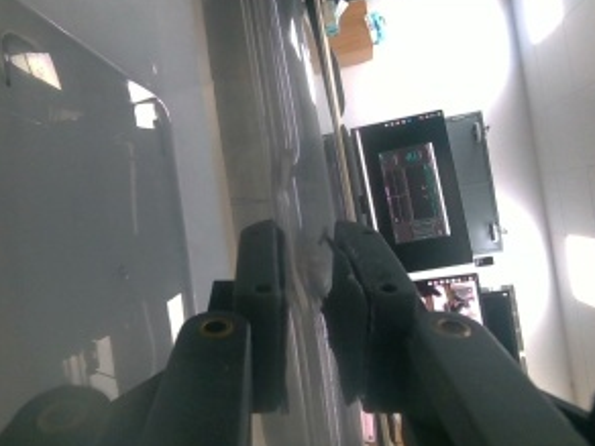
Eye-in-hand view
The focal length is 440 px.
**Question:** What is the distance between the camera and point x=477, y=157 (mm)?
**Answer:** 3866 mm

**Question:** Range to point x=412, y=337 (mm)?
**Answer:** 73 mm

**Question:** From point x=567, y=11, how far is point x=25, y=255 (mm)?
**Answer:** 4050 mm

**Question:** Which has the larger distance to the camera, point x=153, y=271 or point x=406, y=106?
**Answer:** Point x=406, y=106

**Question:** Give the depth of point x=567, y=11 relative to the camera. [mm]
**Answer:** 3312 mm

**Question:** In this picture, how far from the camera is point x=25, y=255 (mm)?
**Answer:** 153 mm

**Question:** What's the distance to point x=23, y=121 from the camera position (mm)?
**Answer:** 162 mm

